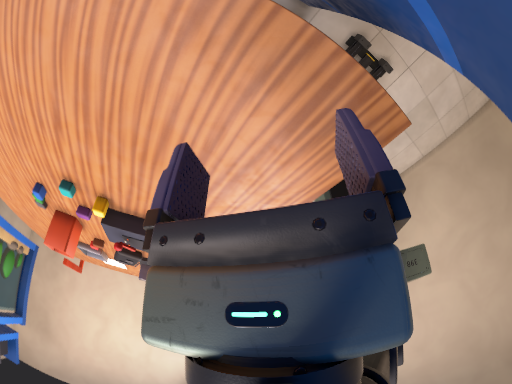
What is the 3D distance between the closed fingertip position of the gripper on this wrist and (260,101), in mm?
113

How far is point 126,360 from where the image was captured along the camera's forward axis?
1404 millimetres

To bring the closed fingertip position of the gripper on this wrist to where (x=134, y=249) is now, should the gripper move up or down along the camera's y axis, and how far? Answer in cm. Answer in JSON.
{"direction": "down", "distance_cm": 18.9}

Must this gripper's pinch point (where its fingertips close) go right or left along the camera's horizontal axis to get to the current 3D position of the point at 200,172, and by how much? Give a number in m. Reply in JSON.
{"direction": "left", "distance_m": 0.045}

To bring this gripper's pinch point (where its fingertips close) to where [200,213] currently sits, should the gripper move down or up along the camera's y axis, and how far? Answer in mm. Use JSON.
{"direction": "down", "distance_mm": 45}

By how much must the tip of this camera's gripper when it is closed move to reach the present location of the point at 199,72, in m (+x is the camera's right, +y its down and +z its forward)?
(-0.065, -0.096, 0.051)

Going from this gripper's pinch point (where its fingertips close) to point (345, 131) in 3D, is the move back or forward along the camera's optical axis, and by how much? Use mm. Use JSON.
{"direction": "back", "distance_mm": 33}

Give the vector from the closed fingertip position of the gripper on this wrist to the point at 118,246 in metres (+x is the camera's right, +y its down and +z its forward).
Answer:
(-0.359, 0.171, 0.285)

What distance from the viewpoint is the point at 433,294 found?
93.1 centimetres

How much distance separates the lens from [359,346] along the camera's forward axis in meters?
0.037

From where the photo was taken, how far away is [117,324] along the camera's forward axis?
1616 millimetres

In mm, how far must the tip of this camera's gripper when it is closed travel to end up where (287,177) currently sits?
208

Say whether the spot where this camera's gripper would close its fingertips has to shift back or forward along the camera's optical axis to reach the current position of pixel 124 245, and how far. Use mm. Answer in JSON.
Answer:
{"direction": "forward", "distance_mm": 306}

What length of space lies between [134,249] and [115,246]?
60 mm

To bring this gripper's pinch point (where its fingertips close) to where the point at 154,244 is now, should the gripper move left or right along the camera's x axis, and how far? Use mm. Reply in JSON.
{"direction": "left", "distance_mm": 48}

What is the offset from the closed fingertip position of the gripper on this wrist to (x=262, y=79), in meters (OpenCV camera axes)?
(0.001, -0.090, 0.062)

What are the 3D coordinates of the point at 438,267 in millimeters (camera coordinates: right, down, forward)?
(1393, 576, 977)

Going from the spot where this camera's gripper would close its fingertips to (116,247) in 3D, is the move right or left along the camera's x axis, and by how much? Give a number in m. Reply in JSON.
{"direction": "left", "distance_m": 0.364}
